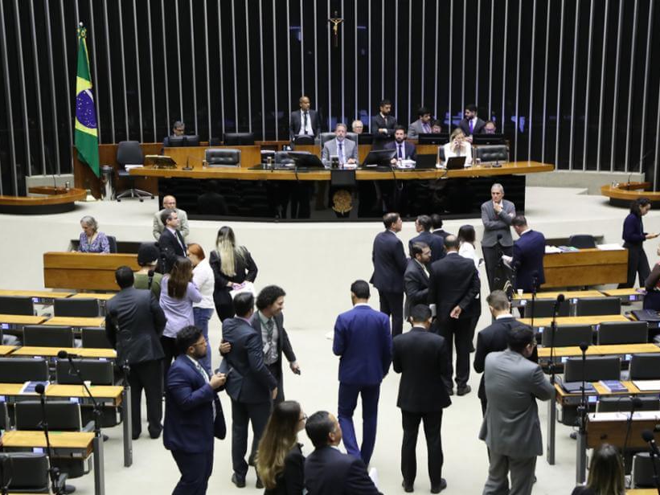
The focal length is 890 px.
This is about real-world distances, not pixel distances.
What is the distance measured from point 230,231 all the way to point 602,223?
19.0 feet

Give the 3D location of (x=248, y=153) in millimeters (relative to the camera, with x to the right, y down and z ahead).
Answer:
(-1315, -1503, 14325)

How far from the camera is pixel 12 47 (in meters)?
14.8

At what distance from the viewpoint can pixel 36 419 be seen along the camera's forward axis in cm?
608

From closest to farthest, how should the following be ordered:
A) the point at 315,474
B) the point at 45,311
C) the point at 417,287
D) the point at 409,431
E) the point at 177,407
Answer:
the point at 315,474 < the point at 177,407 < the point at 409,431 < the point at 417,287 < the point at 45,311

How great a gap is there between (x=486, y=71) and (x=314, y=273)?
7514mm

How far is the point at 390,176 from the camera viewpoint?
1142 cm

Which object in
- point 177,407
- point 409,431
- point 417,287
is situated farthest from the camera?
point 417,287

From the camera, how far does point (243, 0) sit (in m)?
16.5

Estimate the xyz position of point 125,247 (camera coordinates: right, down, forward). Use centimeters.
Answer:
(-262, 1, 1143)

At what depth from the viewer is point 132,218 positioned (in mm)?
12423

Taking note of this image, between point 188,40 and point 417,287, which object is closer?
point 417,287

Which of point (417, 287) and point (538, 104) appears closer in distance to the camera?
point (417, 287)

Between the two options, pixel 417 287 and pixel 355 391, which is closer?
pixel 355 391

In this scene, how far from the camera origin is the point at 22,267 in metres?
12.0

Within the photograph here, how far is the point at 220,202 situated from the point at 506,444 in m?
7.22

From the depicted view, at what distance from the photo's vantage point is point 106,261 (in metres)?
10.6

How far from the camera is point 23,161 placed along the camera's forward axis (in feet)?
49.7

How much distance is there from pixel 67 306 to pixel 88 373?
84.6 inches

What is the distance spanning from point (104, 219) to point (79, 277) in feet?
5.60

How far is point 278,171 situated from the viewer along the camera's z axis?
37.5 feet

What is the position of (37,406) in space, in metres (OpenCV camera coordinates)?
(-1.97, 1.07, 6.05)

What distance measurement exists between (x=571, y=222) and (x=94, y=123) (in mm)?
7518
